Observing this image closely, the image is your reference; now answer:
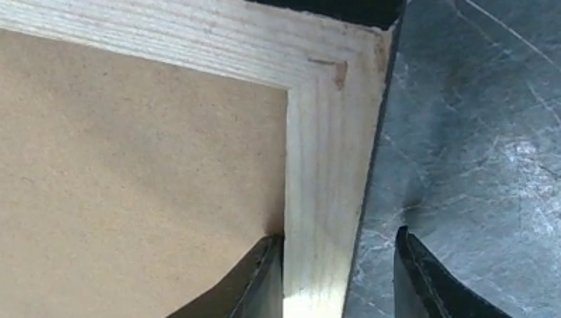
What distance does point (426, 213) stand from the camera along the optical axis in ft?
0.465

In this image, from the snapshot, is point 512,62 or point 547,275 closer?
point 512,62

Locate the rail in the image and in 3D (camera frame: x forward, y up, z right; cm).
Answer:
[329, 148], at (11.0, 0.2, 0.9)

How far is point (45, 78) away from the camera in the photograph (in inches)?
5.29

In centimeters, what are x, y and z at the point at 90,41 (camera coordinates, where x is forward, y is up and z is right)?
(10.6, 2.0, -3.1)

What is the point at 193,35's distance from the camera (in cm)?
9.8

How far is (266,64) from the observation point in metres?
0.098

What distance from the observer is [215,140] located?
13.5 cm

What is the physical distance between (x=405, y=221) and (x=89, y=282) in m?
0.112

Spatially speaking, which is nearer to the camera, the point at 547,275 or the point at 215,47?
the point at 215,47

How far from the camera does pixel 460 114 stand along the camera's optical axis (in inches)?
4.58

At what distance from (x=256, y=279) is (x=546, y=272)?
7.9 cm

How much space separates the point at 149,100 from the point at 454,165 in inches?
2.60

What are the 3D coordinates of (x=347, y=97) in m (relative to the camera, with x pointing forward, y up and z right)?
(0.099, 0.010, 0.011)

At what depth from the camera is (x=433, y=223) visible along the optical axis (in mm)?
144

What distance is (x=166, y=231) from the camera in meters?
0.169

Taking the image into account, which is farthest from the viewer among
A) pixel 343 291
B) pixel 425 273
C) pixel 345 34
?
pixel 343 291

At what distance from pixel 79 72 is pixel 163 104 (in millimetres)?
18
